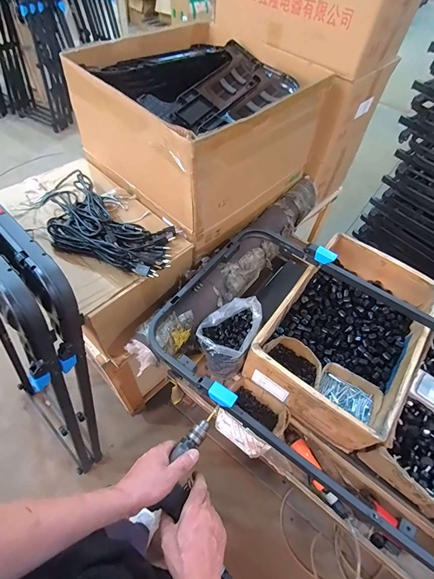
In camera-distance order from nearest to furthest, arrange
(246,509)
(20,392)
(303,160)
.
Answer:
(303,160), (246,509), (20,392)

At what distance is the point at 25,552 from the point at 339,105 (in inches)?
48.41

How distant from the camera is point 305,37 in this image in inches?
36.04

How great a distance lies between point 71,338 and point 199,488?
41.5cm

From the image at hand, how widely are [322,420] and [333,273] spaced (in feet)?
1.578

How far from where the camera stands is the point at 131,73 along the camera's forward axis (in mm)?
820

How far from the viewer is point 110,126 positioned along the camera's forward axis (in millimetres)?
872

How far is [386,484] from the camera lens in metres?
0.767

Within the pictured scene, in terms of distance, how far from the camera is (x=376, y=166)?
2.274 metres

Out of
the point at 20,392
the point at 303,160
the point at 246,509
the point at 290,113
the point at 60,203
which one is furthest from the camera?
the point at 20,392

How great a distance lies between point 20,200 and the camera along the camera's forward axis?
93.1 centimetres

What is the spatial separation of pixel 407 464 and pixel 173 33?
1400mm

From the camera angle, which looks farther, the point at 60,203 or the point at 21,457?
the point at 21,457

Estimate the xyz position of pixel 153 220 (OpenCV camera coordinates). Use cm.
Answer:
(-18.3, -19.9, 91.0)

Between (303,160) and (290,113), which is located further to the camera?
(303,160)

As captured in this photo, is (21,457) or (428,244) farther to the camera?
(428,244)

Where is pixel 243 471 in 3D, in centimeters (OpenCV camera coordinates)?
(11.5, 78.9, 136.4)

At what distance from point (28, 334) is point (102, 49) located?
2.710ft

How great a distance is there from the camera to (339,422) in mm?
706

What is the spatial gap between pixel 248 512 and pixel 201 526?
3.278 ft

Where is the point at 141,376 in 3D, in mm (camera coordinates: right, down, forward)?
(-320, 371, 1337)

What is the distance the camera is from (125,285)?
0.767m

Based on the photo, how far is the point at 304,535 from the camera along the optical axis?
121.0 cm
